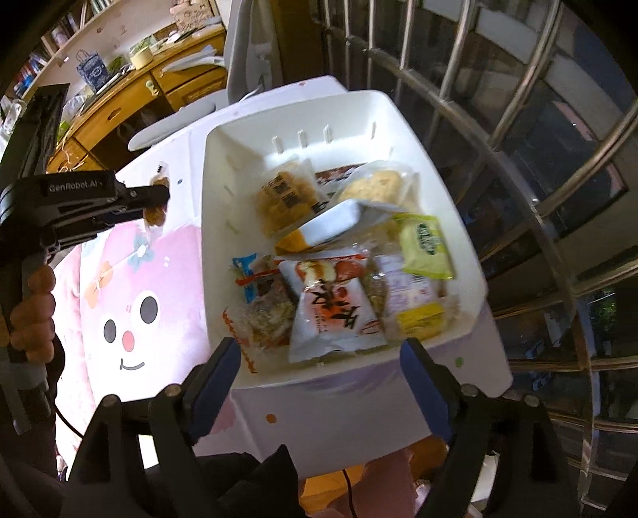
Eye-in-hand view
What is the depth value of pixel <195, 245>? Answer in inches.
About 12.6 in
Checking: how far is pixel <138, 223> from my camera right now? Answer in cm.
About 34.7 cm
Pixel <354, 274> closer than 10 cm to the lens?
No
